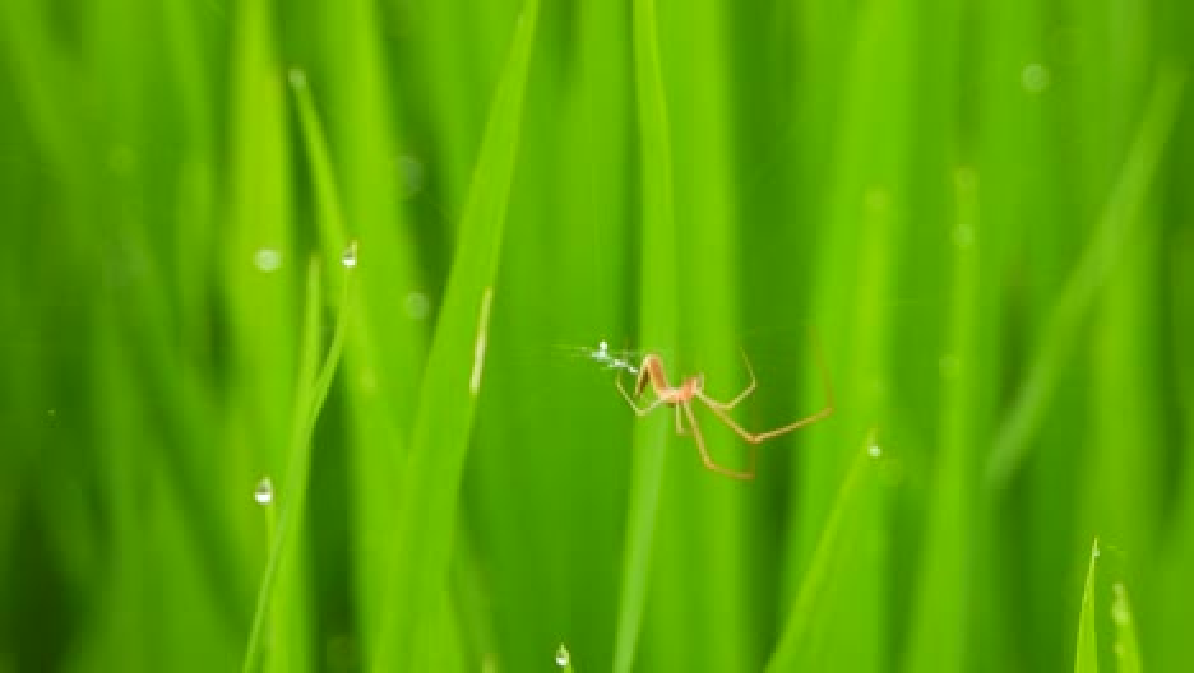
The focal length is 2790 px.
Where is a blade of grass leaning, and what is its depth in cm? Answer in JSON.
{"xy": [1085, 279], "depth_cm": 37.8}
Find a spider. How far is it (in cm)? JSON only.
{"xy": [715, 406], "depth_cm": 36.6}
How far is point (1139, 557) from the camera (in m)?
0.372
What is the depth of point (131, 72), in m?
0.394
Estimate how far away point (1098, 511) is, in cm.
36.2
